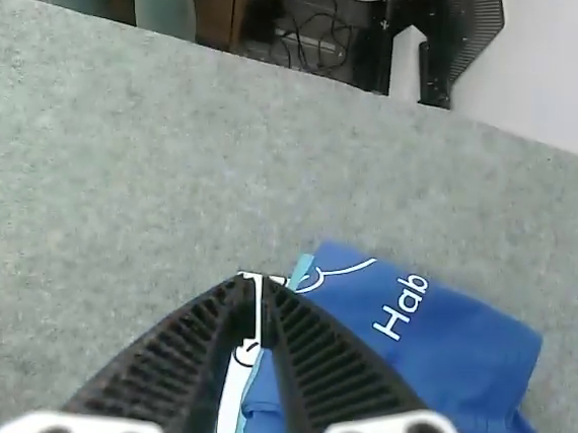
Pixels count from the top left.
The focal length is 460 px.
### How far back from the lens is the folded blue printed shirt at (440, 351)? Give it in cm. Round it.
around 29 centimeters

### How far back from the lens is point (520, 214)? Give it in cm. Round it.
around 40 centimeters

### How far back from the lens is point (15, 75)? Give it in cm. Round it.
around 37 centimeters

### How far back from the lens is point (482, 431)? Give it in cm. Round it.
around 26 centimeters

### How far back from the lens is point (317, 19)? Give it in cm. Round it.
around 127 centimeters

